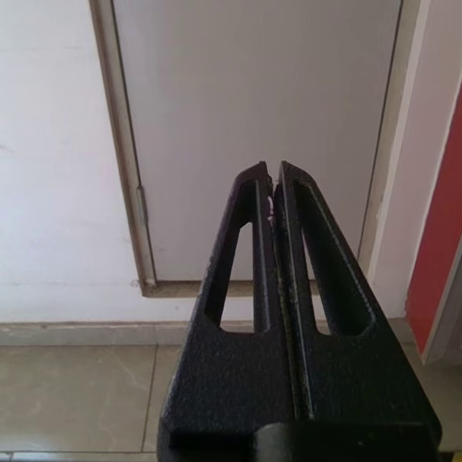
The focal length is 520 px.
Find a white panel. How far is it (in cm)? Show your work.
Position in the image: (257, 69)
Opposite edges: (127, 95), (384, 95)
Apparent span = 384 − 127 = 257 px
Actual span ≈ 48.6 cm
Distance = focal length × actual span / apparent span = 520 × 48.6 / 257 = 98.3 cm
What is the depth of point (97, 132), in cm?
100.6
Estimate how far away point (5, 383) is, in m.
1.300
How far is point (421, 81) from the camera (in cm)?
92.5
